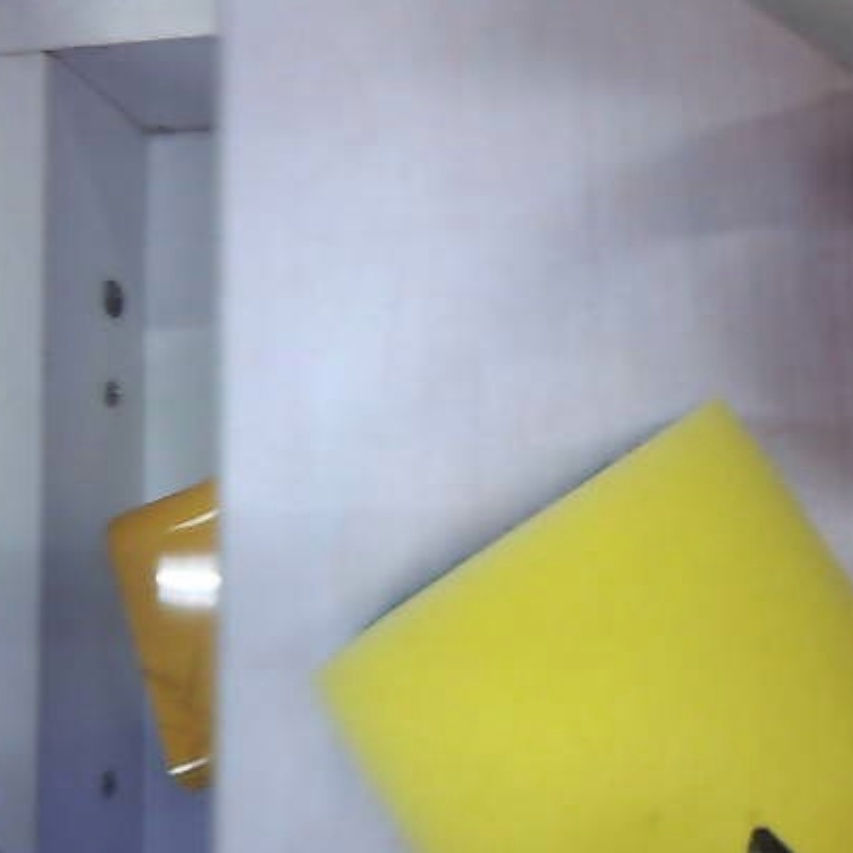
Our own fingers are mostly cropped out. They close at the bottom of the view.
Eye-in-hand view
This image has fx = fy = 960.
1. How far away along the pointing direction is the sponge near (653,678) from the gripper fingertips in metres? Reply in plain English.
0.030 meters forward.
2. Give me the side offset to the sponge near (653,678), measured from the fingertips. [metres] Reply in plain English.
0.034 meters right or so.
